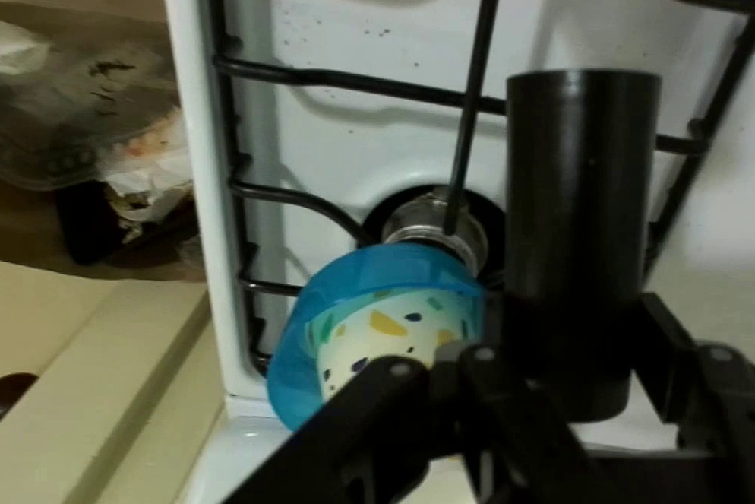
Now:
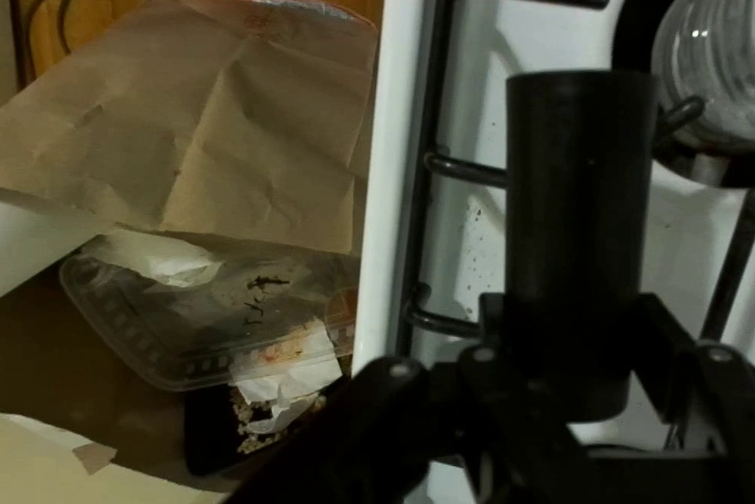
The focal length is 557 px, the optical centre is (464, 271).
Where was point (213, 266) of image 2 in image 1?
[40, 48]
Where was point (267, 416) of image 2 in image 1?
[144, 206]
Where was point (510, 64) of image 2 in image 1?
out of view
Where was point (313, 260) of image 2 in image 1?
[158, 43]
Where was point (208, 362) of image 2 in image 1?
[70, 159]
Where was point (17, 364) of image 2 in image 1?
out of view
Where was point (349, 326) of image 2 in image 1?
hidden
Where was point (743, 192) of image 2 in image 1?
out of view
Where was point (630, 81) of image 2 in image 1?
moved
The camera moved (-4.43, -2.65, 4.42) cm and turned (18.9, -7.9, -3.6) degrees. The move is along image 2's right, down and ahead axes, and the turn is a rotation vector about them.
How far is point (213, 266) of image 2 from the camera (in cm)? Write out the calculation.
Match in image 1: (40, 48)
Lens distortion: small
Without the rotation = (40, 48) rotated by (-18.9, 7.9, 3.6) degrees = (182, 233)
Disparity in y = 233 - 266 = -33 px
Pixels from centre = 233 - 271 = -38 px
Depth = (focal length * move down - pixels from centre * move ahead) / disparity = (557 * (-2.65) - (-38) * 4.42) / (-33) = (-1476.05 - (-167.96)) / (-33) = -1308.09 / (-33) = 39.6 cm
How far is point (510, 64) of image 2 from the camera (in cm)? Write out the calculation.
Match in image 1: out of view, so can't triangulate
Depth ~ 22.1 cm
